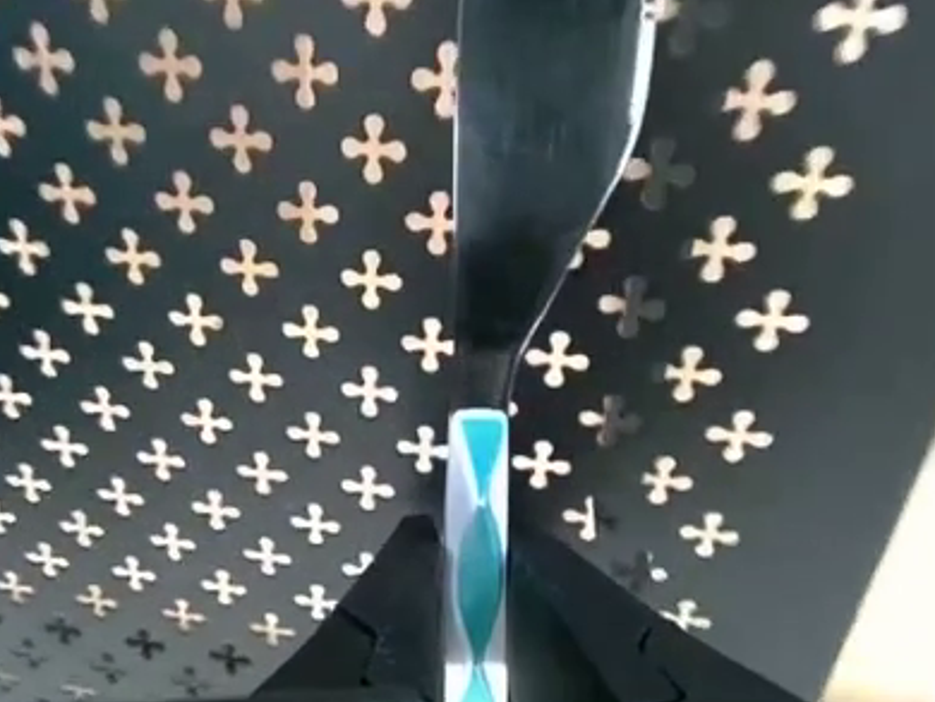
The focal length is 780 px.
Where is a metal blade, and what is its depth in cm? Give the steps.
Position in the image: (540, 140)
Edge pixels: (453, 186), (611, 191)
Span in the image = sqrt((611 - 453)**2 + (191 - 186)**2) = 158 px
Actual span ~ 1.8 cm
Depth = focal length * actual span / span in the image = 780 * 1.8 / 158 = 8.9 cm
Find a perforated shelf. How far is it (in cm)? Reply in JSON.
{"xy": [111, 331], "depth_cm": 11.2}
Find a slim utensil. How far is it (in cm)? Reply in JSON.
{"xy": [473, 573], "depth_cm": 9.7}
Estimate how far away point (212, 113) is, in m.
0.094
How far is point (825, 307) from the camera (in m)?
0.094
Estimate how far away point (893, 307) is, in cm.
9.2
